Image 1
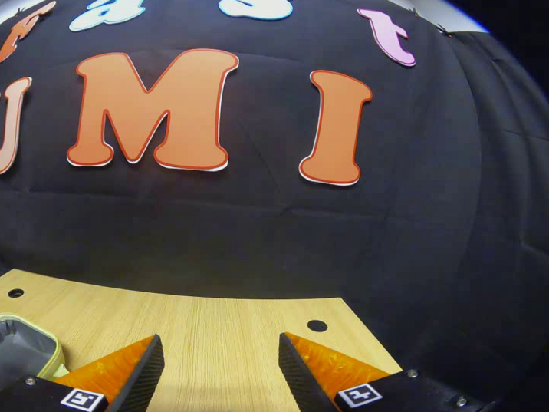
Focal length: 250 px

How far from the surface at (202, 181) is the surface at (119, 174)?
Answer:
183mm
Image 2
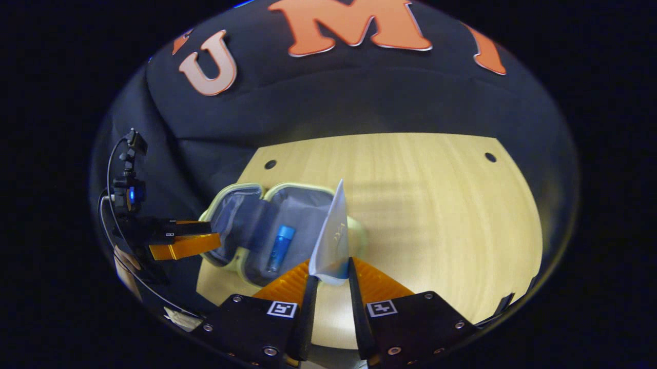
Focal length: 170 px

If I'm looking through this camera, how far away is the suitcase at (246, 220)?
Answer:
401mm
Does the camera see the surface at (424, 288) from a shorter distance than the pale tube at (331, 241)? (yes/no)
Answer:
no
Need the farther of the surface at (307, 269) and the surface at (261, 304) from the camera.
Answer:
the surface at (307, 269)
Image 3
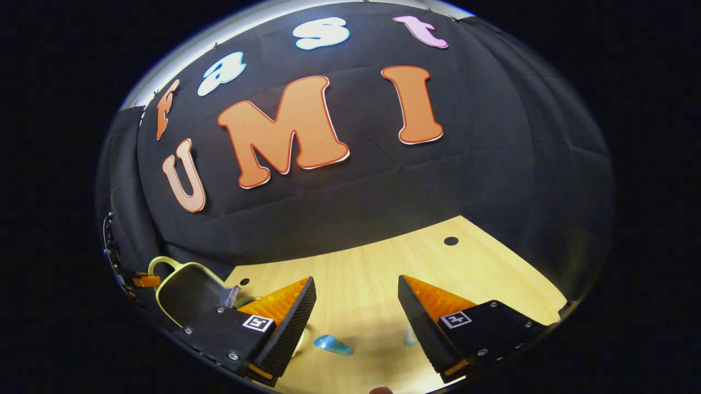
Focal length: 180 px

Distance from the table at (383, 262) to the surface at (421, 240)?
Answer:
169mm
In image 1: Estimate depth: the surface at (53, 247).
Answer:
438mm
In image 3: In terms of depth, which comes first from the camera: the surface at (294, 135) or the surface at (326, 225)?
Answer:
the surface at (294, 135)
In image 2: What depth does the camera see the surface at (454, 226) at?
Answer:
305mm
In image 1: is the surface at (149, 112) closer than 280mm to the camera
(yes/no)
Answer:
no
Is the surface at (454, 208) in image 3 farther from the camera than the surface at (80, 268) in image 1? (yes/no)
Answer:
yes
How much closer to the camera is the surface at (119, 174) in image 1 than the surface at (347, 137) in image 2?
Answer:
175mm
